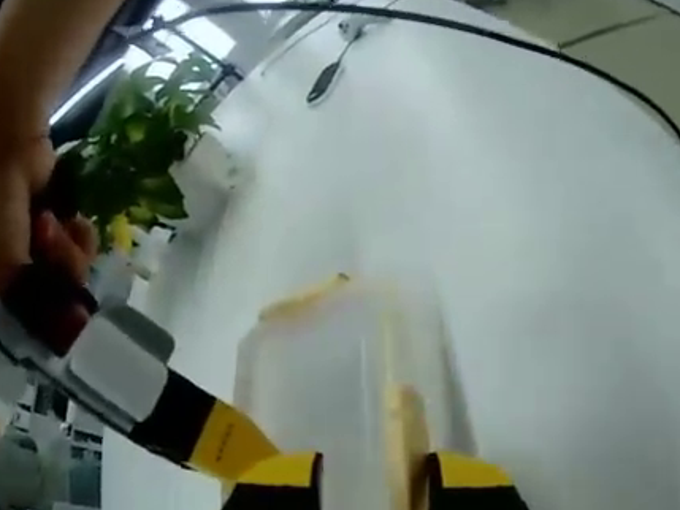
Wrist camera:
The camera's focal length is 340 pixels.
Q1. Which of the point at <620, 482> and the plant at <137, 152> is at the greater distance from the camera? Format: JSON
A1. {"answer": "plant at <137, 152>"}

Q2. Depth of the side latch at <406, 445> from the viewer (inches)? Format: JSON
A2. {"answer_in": 4.0}

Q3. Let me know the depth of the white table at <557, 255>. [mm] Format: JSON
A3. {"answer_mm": 163}

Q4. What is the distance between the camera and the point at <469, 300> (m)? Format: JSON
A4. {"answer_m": 0.189}

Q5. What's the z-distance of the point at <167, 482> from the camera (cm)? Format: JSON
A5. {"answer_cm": 33.3}

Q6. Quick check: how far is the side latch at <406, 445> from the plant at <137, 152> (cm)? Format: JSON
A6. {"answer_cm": 51.2}

